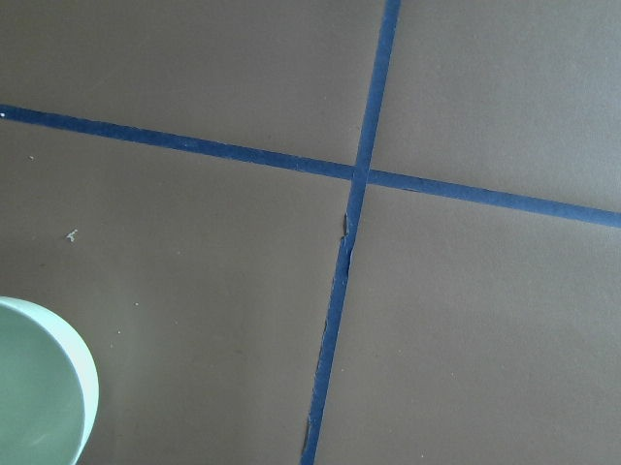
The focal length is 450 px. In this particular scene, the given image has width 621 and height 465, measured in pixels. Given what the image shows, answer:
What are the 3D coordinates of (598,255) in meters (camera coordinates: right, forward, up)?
(0.199, 0.311, -0.017)

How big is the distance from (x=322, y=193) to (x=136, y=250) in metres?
0.136

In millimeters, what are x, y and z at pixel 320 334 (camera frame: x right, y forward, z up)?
(6, 316, -73)

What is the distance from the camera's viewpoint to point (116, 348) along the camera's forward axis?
1.046 feet

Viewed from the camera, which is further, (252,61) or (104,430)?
(104,430)

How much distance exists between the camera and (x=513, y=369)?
0.317 metres

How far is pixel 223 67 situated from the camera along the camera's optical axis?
30.3cm

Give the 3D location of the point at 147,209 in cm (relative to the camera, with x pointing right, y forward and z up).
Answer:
(-11.4, 31.1, 1.5)

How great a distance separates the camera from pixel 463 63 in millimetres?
302

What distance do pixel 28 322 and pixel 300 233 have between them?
0.643ft

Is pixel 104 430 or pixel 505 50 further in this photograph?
pixel 104 430

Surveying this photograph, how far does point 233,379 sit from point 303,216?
0.415 feet

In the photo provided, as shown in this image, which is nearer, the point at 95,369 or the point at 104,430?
the point at 95,369

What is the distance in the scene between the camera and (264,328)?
31.6 cm

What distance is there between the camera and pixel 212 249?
313 mm

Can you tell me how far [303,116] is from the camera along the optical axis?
0.305 meters

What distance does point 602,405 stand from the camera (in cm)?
31.8

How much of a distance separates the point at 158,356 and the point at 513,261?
0.258m

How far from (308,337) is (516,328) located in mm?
147

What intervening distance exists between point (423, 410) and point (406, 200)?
0.151 meters

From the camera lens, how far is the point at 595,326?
31.4 centimetres
